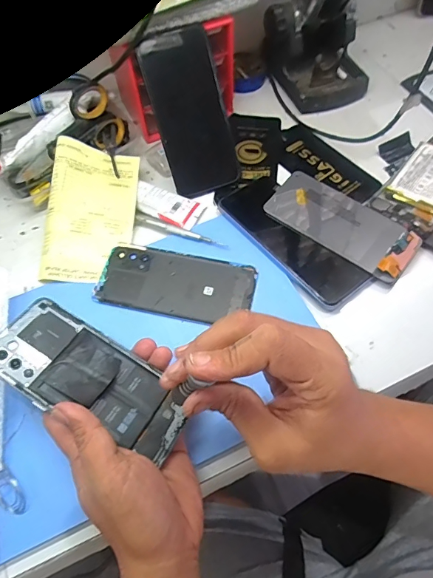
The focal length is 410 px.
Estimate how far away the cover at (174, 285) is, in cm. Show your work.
Edge pixels: (103, 271), (252, 299)
True span ≈ 15.2 cm
Span in pixels = √((252 − 103)² + (299 − 271)²) = 152 px
Distance from the camera = focal length × true span ÷ span in pixels = 410 × 15.2 ÷ 152 = 41.0 cm
